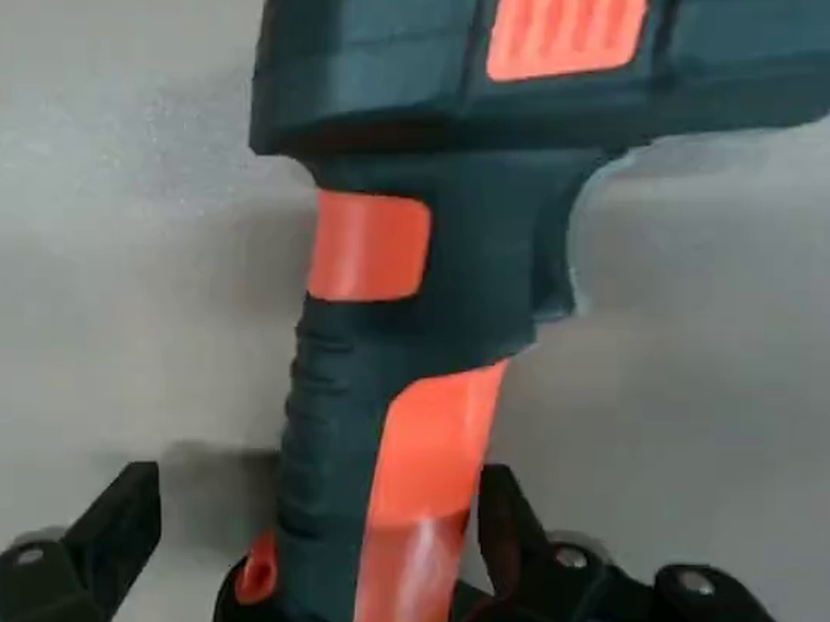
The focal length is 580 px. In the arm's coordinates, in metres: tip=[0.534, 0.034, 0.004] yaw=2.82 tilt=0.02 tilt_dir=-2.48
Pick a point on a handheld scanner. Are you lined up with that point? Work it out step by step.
Handheld scanner: pixel (451, 80)
Going straight down, the gripper lands at: (322, 475)
Gap right in the image ≈ 0.023 m
Gap up in the image ≈ 0.088 m
Image right, in the arm's axes = (cos(yaw), sin(yaw)) = (cos(2.82), sin(2.82)) = (-0.949, 0.316)
Image up, in the arm's axes = (-sin(yaw), cos(yaw)) = (-0.316, -0.949)
Move = gap right × image right + gap up × image up = 0.023 × (-0.949, 0.316) + 0.088 × (-0.316, -0.949) = (-0.050, -0.076) m
Goal = tip + move = (0.534, 0.034) + (-0.050, -0.076) = (0.484, -0.042) m
Distance to move = √((-0.050)² + (-0.076)²) = 0.091 m
Lined up (within 0.02 m)? 0.091 ≥ 0.02, so no
